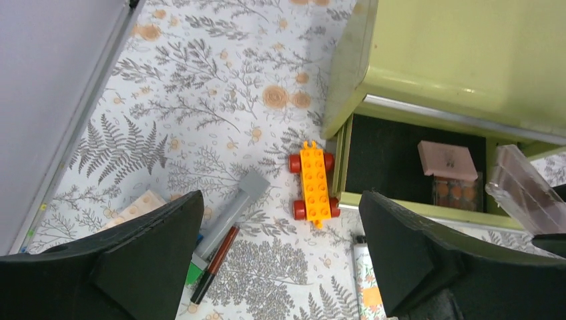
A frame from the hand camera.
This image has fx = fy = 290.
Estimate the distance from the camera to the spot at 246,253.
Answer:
37.7 centimetres.
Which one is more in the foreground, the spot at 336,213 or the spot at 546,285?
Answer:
The spot at 546,285.
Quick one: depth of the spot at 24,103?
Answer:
34.8 centimetres.
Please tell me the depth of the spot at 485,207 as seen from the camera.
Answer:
41.2 centimetres.
